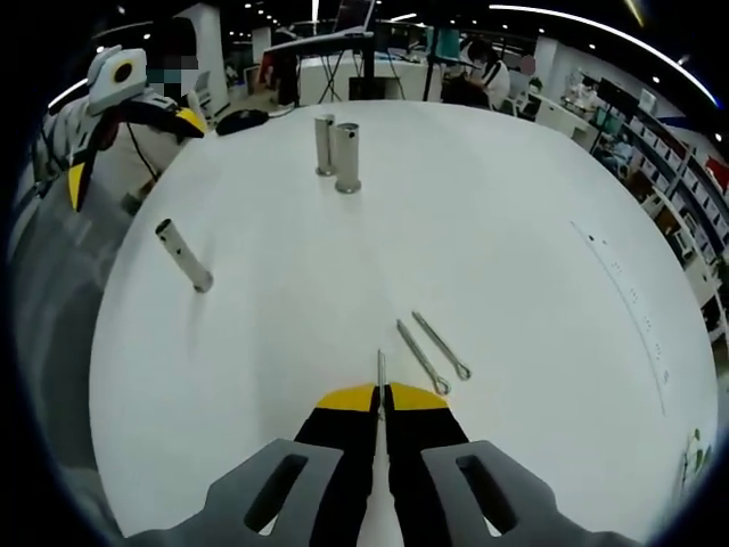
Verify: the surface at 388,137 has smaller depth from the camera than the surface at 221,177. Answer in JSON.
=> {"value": false}
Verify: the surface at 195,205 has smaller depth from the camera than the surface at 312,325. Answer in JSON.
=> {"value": false}
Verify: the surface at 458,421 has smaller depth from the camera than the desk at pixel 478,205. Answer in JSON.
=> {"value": true}
